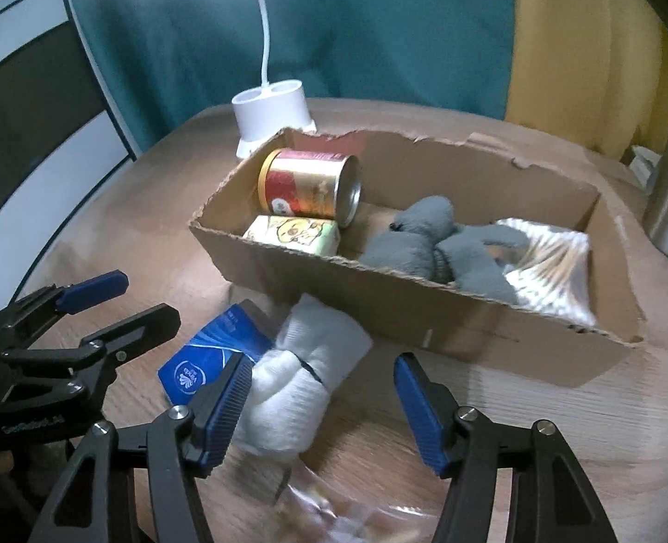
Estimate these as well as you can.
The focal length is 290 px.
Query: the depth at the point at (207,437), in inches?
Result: approximately 2.4 in
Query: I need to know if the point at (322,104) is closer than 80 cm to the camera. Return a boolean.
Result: true
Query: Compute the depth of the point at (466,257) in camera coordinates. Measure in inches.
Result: approximately 5.8 in
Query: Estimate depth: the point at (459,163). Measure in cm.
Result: approximately 17.6 cm
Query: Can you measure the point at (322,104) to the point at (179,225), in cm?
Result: approximately 31.9 cm
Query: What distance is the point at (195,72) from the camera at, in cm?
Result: approximately 44.8 cm
